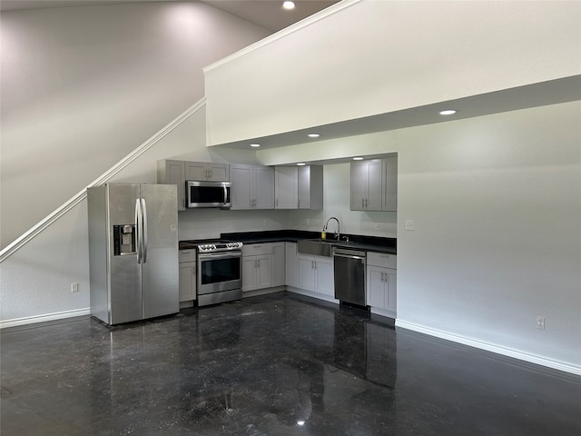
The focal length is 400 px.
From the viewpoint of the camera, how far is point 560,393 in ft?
10.4

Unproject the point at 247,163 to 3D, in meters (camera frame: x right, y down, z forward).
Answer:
(-0.73, -0.93, 6.81)

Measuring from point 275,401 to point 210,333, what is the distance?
1818 mm

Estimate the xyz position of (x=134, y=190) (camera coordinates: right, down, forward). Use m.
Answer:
(-1.96, -0.35, 5.04)

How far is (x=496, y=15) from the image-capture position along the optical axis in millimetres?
3037

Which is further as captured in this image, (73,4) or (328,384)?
(73,4)

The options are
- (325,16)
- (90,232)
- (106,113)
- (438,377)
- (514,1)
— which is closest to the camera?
(514,1)

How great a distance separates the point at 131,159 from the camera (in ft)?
18.7

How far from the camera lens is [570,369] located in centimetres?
356

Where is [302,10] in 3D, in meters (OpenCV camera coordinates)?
(0.23, -3.81, 7.36)

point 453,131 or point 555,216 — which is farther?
point 453,131

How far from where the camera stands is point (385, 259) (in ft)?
17.2

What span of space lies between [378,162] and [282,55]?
6.37 feet

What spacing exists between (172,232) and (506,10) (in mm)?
4360

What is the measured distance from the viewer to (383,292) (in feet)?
17.3

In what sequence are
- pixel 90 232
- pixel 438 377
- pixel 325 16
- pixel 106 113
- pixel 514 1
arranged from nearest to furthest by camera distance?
pixel 514 1 < pixel 438 377 < pixel 325 16 < pixel 90 232 < pixel 106 113

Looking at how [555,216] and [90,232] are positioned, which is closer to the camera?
[555,216]

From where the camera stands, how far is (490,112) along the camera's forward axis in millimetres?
3908

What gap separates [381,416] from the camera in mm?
2850

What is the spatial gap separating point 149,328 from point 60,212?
1949 mm

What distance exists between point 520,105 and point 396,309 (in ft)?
8.93

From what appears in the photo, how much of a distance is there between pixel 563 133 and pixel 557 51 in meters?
1.05

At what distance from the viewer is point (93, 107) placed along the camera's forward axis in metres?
6.57
